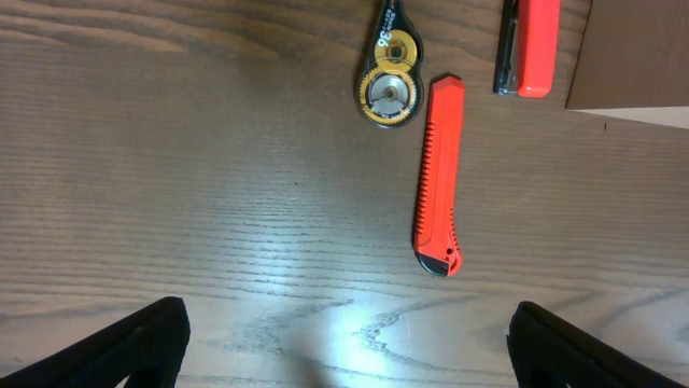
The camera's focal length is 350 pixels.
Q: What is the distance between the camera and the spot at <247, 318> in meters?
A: Approx. 0.28 meters.
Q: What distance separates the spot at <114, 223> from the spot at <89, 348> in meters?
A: Approx. 0.22 meters.
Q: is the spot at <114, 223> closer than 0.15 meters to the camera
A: No.
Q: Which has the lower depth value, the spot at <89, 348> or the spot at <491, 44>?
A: The spot at <89, 348>.
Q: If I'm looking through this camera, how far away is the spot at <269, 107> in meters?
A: Approx. 0.25 meters.
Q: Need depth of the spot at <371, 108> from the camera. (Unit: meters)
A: Approx. 0.24 meters.
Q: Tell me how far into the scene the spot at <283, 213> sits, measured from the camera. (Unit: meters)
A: Approx. 0.26 meters.
